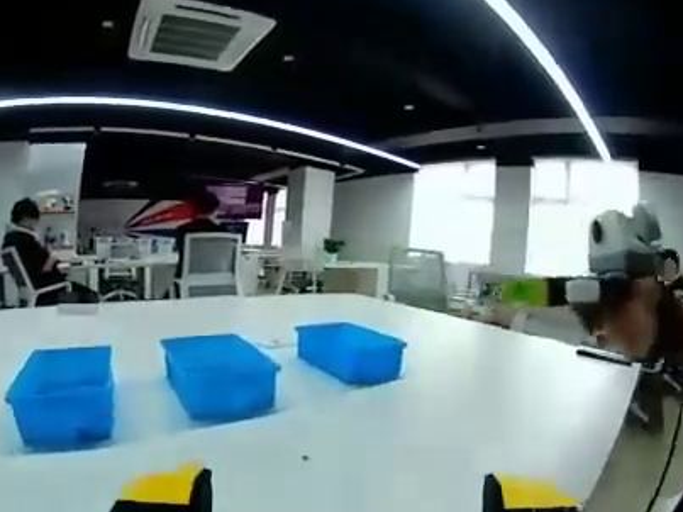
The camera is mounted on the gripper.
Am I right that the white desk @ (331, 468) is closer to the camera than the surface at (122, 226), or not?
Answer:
Yes.
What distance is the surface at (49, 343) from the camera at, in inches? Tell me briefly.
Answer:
Measured from the camera, the surface at (49, 343) is 19.9 in away.
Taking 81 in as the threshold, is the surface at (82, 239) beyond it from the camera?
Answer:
Yes.
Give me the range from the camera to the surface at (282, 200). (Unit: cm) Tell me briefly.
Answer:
The depth of the surface at (282, 200) is 540.7 cm.
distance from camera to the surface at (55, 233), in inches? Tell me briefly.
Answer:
Along the camera's viewing axis, the surface at (55, 233) is 113.4 in out.
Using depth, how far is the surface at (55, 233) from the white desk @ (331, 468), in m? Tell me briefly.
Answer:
The distance from the surface at (55, 233) to the white desk @ (331, 468) is 4.000 m.
